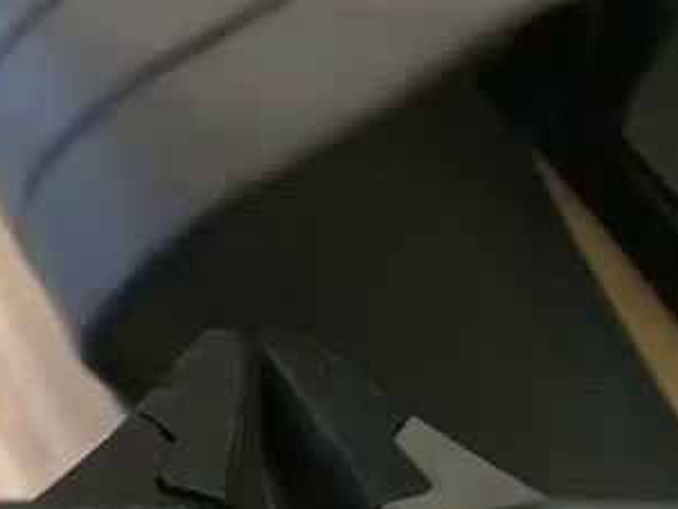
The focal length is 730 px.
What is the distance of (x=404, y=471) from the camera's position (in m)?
0.07

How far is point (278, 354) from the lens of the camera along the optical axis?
92 millimetres

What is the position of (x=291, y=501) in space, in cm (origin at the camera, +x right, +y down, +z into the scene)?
(-0.6, 2.8, 8.4)

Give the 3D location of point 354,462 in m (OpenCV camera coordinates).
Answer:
(0.001, 0.018, 0.067)

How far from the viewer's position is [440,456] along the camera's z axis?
0.07 metres

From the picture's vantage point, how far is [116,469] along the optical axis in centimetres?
6.0

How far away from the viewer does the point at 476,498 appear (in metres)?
0.06

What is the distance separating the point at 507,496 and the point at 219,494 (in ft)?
0.08

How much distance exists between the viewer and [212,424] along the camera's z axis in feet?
0.23

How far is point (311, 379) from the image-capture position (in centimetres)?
8.5

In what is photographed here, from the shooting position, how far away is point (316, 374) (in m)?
0.09

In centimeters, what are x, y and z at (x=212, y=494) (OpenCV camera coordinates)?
(-1.0, 1.9, 5.8)

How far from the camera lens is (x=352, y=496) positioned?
66mm
